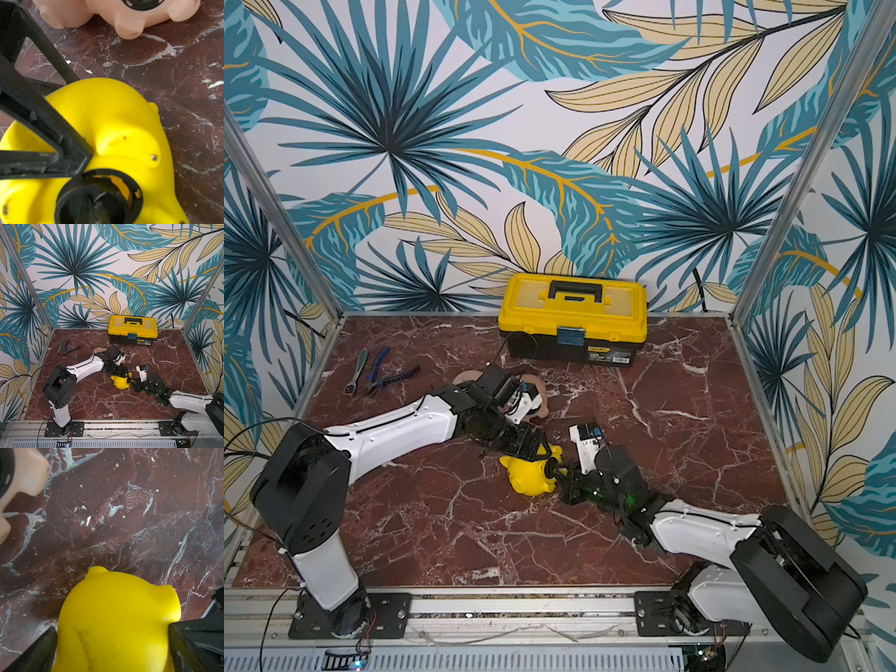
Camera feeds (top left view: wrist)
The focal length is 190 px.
depth at the yellow piggy bank at 118,119 (centimetres) = 9.0
measured depth of the black plug at 69,212 (centimetres) = 9.3
the surface at 65,11 vs the surface at 145,215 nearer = surface at 145,215
more distant: the surface at 81,173 or the surface at 179,132 = surface at 179,132
camera depth of the surface at 179,165 (centimetres) = 16.1
